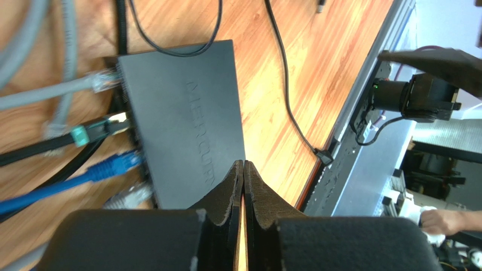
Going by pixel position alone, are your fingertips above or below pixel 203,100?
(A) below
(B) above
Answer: (A) below
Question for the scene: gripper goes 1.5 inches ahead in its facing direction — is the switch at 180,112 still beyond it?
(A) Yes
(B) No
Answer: (A) Yes
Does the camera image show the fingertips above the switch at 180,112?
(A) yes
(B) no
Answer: (B) no
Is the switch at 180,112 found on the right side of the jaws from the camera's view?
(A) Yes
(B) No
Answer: (B) No
